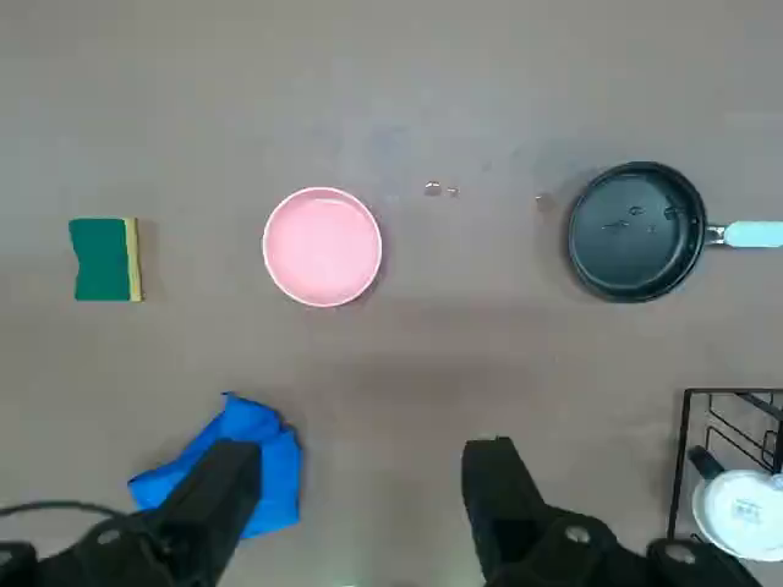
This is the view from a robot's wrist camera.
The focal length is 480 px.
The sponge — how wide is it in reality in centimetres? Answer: Approximately 7.5 centimeters
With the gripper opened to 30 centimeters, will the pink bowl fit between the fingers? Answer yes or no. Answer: Yes
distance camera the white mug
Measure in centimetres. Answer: Approximately 48.6 centimeters
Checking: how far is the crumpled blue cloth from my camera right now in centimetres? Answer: Approximately 59.9 centimeters
